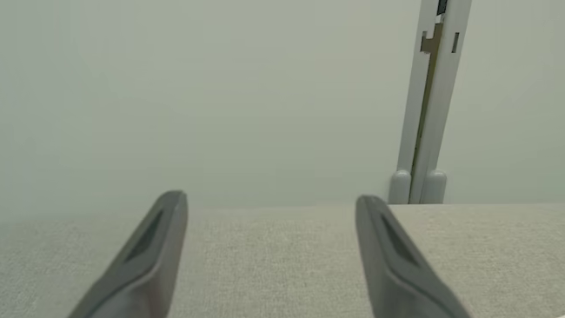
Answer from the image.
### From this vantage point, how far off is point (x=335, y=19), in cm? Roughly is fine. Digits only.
73

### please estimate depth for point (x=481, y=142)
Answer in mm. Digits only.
844

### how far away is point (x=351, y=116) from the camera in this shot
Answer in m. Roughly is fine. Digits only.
0.81

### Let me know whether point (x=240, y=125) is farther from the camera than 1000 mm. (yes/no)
no

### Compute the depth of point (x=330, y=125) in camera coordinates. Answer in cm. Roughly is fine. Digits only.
81

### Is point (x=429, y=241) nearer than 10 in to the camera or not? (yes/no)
no

